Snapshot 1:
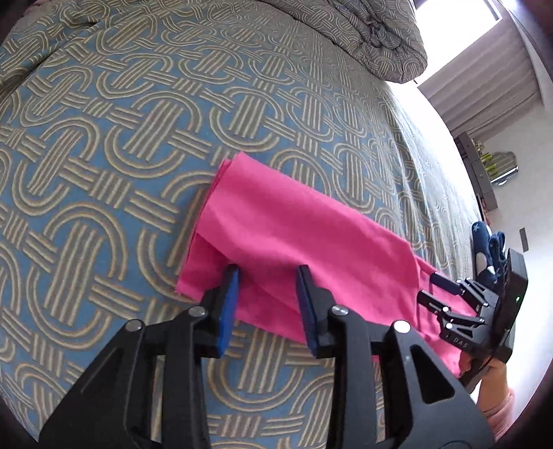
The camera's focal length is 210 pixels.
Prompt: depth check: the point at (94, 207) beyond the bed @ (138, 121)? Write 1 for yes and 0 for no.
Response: 0

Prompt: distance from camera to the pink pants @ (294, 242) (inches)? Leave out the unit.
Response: 5.3

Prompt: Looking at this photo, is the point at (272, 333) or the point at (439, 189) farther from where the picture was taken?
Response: point at (439, 189)

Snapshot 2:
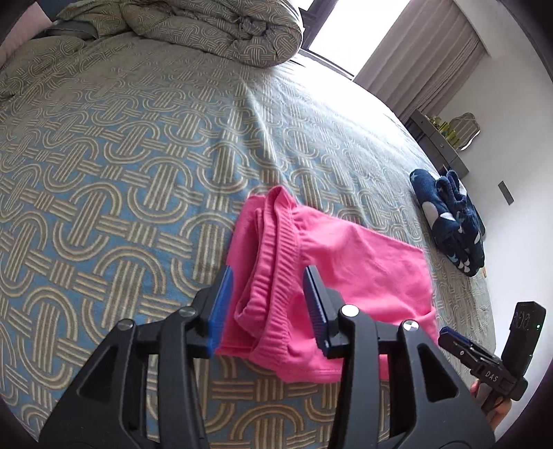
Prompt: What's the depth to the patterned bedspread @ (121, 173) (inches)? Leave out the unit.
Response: 7.3

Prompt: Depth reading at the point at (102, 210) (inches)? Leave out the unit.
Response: 6.2

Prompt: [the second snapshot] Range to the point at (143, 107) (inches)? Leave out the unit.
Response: 9.9

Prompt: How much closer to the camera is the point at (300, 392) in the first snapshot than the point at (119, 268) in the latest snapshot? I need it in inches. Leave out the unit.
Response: 1.2

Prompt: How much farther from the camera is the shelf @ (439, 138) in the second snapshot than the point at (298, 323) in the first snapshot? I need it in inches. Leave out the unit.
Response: 59.9

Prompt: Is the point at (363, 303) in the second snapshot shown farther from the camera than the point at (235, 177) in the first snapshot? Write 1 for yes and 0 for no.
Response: 1

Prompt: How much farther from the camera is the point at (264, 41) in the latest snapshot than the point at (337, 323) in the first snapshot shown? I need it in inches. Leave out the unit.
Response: 15.2

